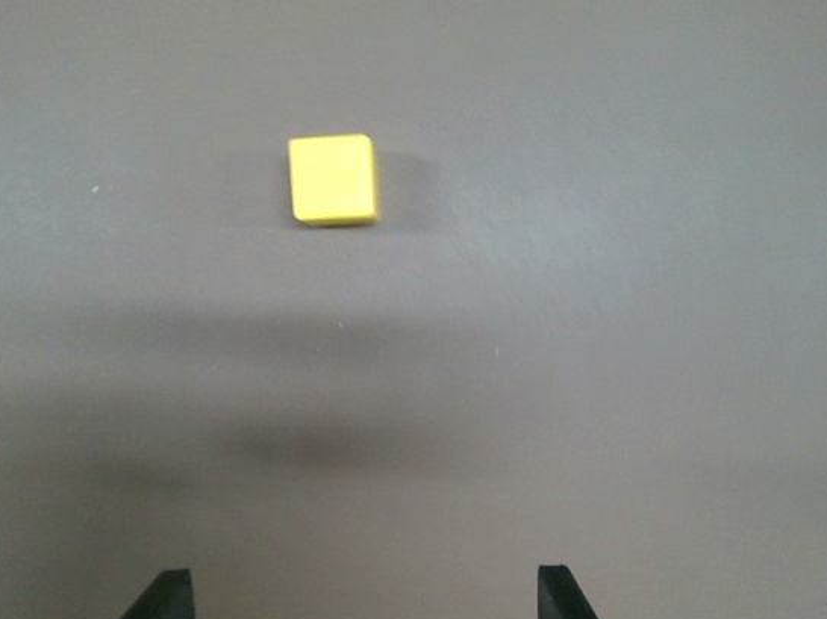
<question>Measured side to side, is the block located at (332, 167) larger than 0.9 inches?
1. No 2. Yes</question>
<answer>2. Yes</answer>
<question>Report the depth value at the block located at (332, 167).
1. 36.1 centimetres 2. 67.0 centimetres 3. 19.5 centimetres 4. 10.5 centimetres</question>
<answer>1. 36.1 centimetres</answer>
